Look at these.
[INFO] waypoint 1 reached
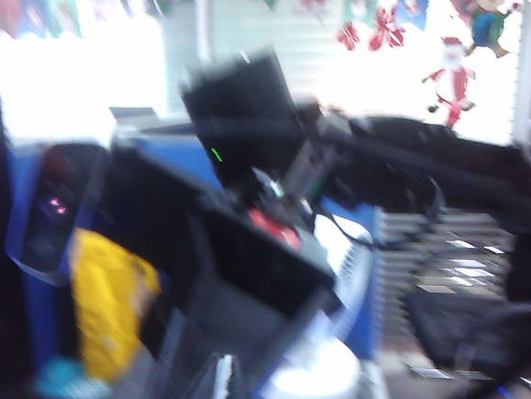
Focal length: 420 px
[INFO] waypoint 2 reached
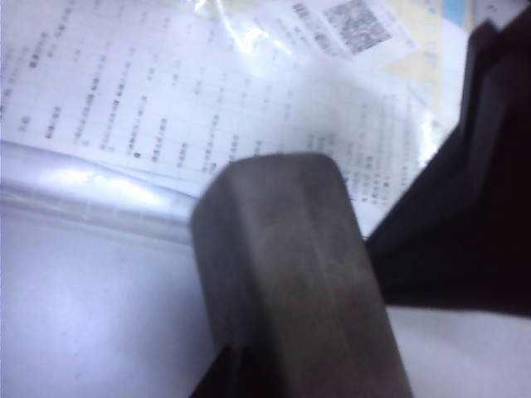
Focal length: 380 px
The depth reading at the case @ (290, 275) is 0.08 m.
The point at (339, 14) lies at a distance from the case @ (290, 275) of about 0.17 m.
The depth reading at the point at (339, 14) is 0.20 m.
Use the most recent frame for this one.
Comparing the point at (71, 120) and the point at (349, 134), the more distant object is the point at (349, 134).
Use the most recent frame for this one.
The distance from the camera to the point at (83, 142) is 0.15 m.
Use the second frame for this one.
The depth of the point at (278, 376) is 0.08 m.
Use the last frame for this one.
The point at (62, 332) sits 0.14 m from the camera.
